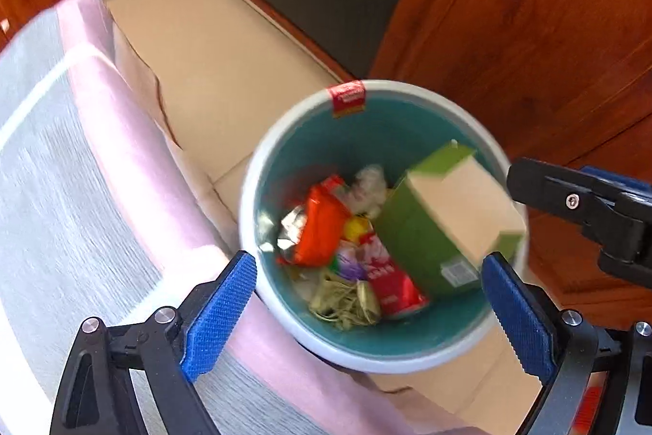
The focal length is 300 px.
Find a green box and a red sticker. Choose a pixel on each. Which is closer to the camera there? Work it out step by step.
Green box: at (448, 213), depth ≈ 18.7 cm
Red sticker: at (347, 96), depth ≈ 24.2 cm
Comparison: 18.7 < 24.2
Answer: green box
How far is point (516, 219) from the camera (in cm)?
19.4
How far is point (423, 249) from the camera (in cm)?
21.5
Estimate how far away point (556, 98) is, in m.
0.336
